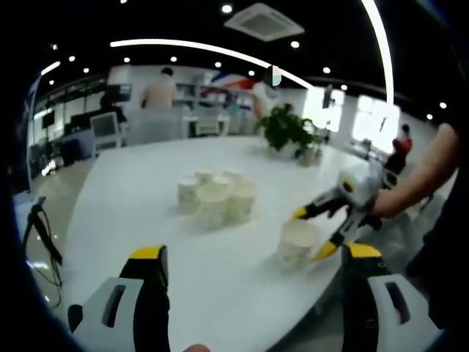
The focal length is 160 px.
Question: Looking at the picture, what's the actual width of the paper cup at x=212, y=193 (cm)? Number only.
Answer: 5.8

Question: The paper cup at x=212, y=193 — how long is it (cm)? Number only.
Answer: 10.7

Question: What distance separates the paper cup at x=212, y=193 from the camera (cm)? Number only.
Answer: 33.1

